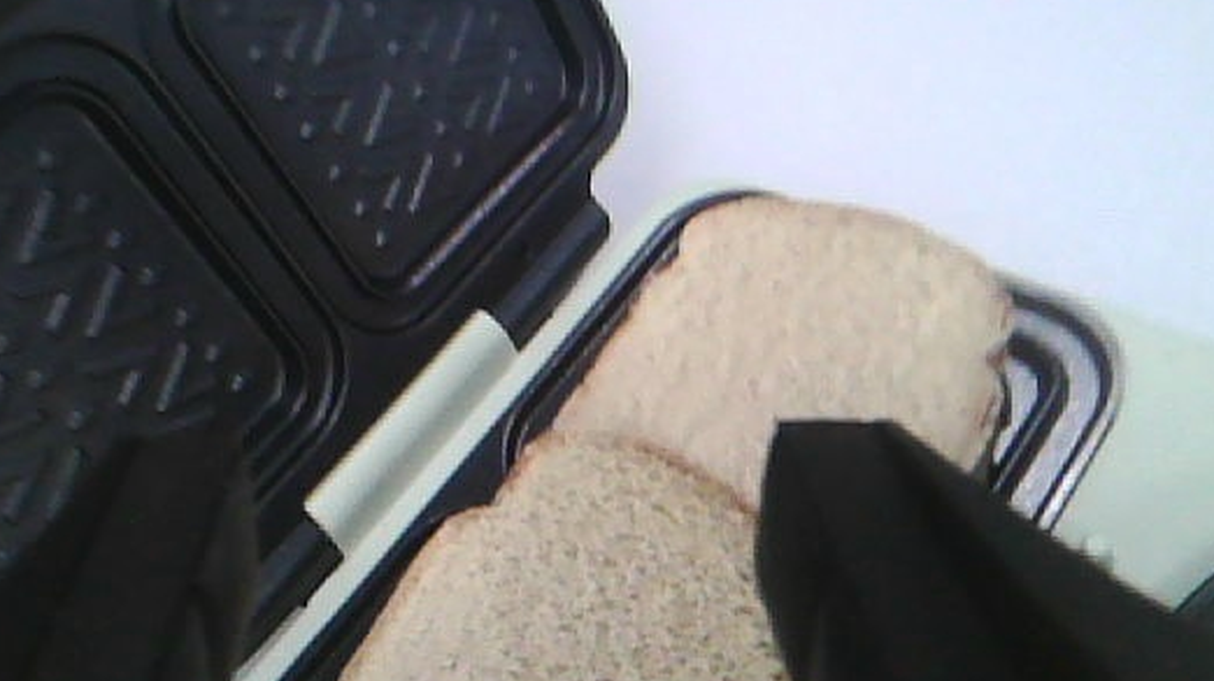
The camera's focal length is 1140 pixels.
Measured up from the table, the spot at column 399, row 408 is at 3.0 inches.
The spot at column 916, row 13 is 0.0 inches above the table.
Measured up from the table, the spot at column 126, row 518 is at 9.7 inches.
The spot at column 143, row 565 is 9.8 inches above the table.
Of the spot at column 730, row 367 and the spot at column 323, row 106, the spot at column 323, row 106 is higher.
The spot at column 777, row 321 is 3.0 inches above the table.
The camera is 12.8 inches above the table.
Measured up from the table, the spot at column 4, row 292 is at 7.0 inches.
